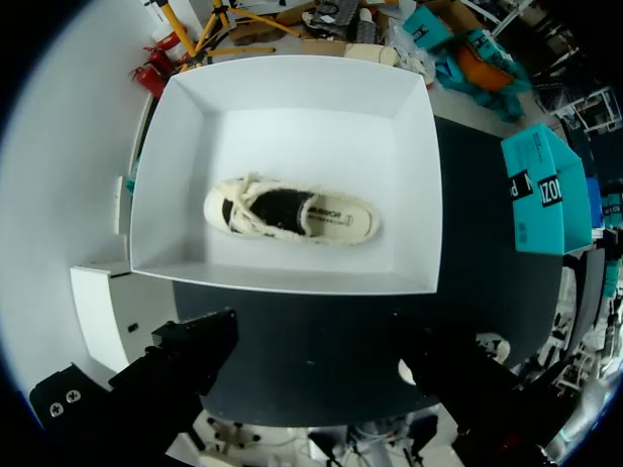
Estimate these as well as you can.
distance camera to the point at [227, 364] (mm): 337
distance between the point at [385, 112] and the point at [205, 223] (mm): 381
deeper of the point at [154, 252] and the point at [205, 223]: point at [205, 223]
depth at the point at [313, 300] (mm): 341
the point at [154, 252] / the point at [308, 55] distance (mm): 348
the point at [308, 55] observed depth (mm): 209
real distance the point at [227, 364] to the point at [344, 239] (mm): 328
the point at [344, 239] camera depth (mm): 312
